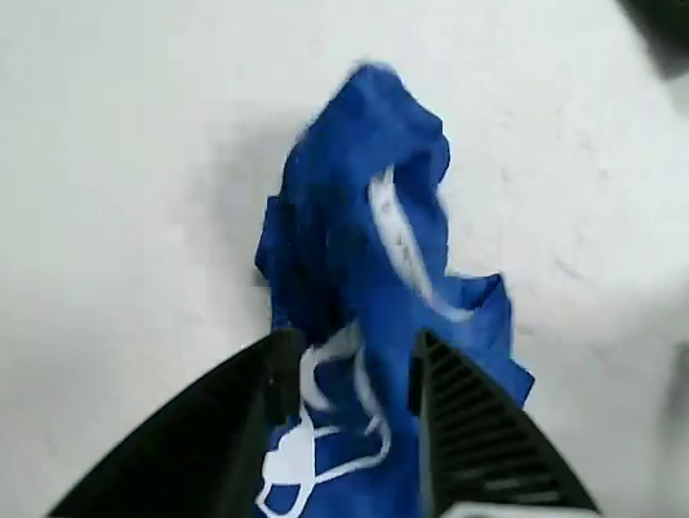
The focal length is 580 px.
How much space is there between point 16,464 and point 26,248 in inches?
4.67

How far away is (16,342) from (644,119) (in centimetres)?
36.3

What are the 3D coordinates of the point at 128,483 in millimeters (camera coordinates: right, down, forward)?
(-32, 33, 85)

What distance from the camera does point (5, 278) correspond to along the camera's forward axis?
32.9cm

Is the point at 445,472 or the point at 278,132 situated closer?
the point at 445,472

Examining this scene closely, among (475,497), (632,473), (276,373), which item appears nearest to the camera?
(475,497)

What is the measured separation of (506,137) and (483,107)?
2.1cm

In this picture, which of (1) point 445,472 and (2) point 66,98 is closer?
(1) point 445,472

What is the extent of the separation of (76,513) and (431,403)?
0.199 feet

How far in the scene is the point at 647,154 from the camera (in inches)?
12.30

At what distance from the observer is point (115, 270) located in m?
0.325

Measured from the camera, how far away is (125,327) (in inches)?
12.52

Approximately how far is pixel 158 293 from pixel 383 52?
18.7 cm

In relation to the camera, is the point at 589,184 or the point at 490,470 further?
the point at 589,184

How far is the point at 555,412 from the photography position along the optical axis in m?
0.293

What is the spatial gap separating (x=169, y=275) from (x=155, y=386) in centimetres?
6.1

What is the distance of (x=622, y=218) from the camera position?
1.008ft

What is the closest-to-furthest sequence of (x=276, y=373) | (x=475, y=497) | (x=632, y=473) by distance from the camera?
(x=475, y=497) < (x=276, y=373) < (x=632, y=473)

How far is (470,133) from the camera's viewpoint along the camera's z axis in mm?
323

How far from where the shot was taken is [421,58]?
0.334m

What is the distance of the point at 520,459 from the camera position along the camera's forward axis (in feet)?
0.299

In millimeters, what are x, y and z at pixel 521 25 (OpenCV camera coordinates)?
(99, -131, 332)

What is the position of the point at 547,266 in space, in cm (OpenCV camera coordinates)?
(10.5, 0.4, 30.6)
